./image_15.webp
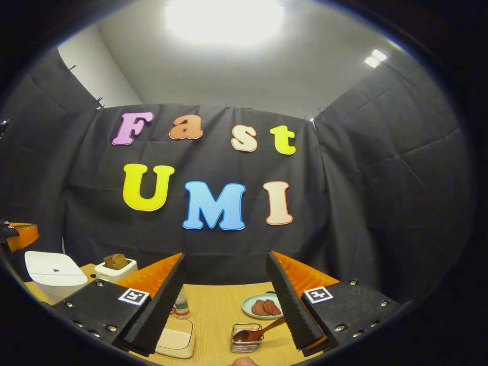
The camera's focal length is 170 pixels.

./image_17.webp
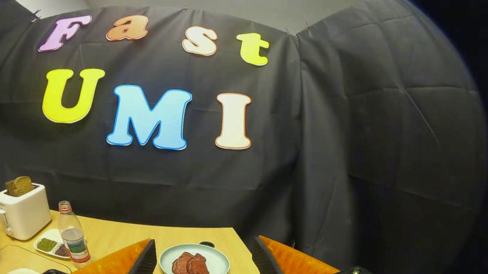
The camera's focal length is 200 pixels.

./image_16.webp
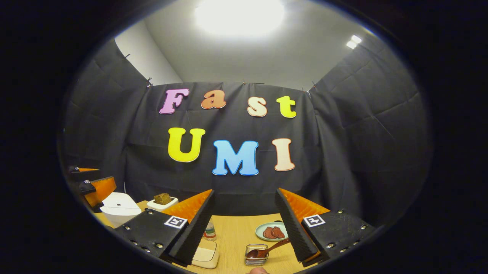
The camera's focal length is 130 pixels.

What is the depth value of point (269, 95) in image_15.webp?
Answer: Depth: 7.2 ft.
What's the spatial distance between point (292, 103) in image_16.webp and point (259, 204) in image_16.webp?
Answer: Straight line: 3.6 ft.
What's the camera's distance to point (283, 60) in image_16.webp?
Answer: Estimated at 5.7 ft.
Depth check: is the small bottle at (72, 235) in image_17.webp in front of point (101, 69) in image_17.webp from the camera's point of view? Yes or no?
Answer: Yes
